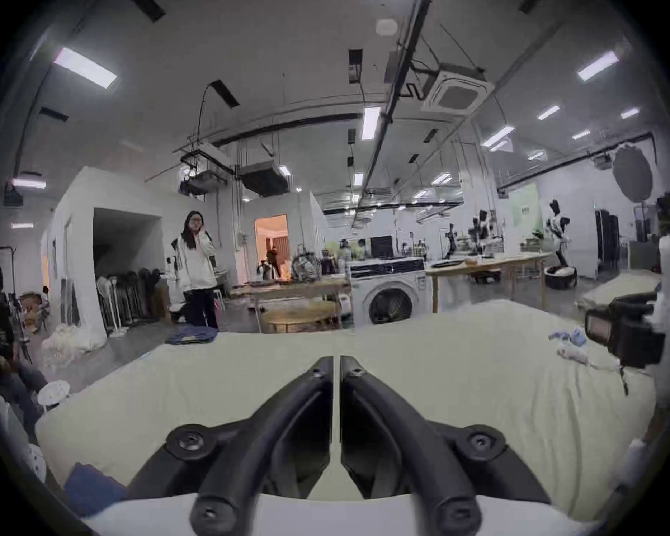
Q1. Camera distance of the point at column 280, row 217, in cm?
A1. 642.2 cm

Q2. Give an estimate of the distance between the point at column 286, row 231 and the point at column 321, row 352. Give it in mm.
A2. 6068 mm

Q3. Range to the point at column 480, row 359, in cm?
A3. 51.8 cm

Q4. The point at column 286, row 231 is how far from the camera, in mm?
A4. 6450 mm

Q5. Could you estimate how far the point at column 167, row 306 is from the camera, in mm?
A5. 3595 mm

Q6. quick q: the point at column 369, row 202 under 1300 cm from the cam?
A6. yes

